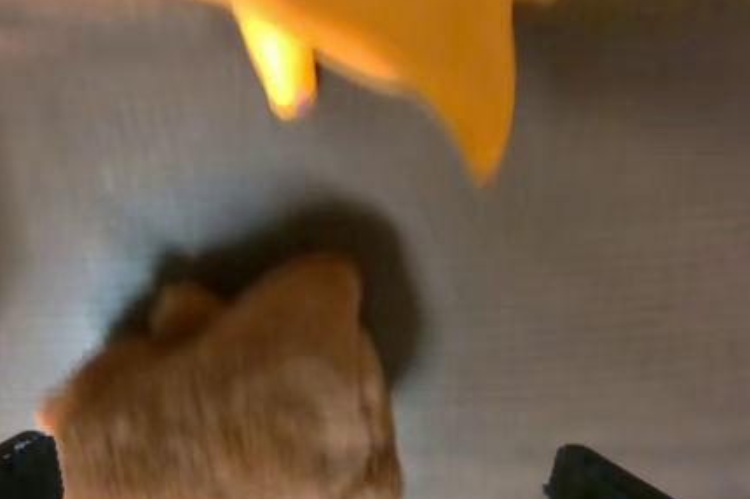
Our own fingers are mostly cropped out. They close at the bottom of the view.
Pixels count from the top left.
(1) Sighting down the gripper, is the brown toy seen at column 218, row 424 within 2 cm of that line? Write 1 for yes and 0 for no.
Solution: 0
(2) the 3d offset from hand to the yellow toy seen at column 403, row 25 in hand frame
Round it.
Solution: 2 cm right, 7 cm up and 7 cm forward.
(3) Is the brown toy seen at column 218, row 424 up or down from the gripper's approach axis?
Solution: Move the gripper down.
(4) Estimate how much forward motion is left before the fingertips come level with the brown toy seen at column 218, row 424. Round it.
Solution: 4 cm in the pointing direction.
